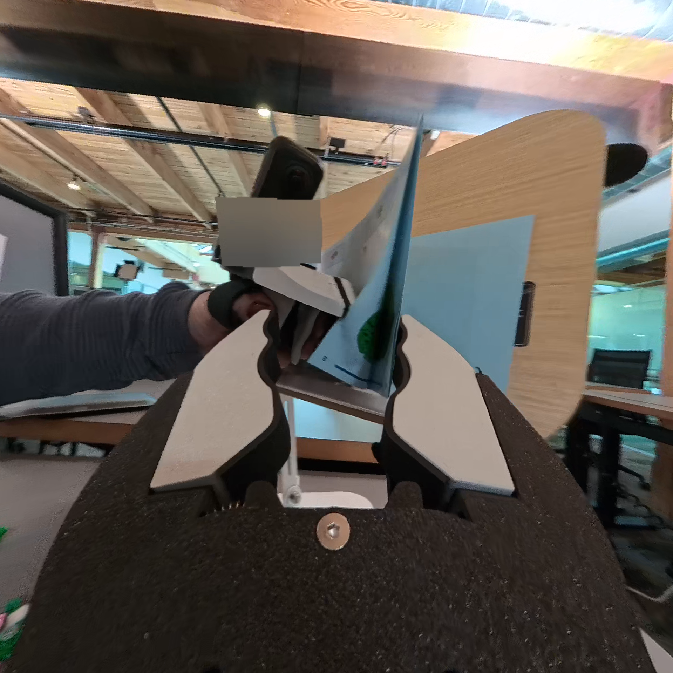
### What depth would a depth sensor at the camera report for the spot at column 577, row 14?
about 141 cm

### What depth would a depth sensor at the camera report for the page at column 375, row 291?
about 12 cm

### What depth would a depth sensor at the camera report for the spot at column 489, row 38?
about 176 cm

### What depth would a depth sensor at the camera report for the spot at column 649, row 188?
about 308 cm

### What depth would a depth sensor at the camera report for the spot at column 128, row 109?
about 310 cm

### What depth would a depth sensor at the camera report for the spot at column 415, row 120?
about 203 cm

